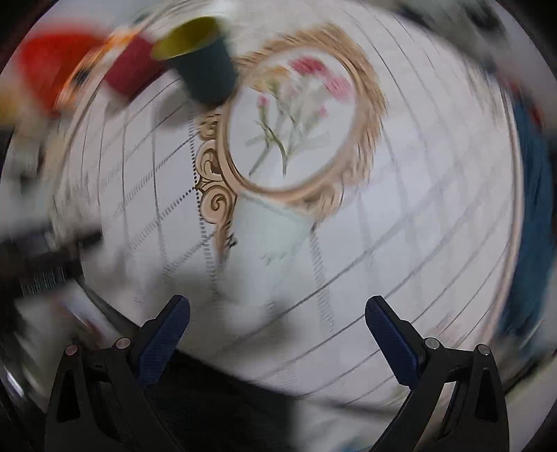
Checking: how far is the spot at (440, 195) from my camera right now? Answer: 20.4 centimetres
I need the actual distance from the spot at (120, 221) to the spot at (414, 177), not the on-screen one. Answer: 35.8 centimetres
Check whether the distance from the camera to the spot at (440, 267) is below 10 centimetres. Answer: no
